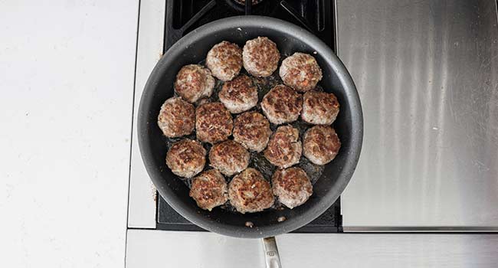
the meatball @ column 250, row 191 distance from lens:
0.94 metres.
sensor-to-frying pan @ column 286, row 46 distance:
0.99 metres.
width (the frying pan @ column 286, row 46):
0.32 metres.
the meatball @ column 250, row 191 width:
0.06 metres.
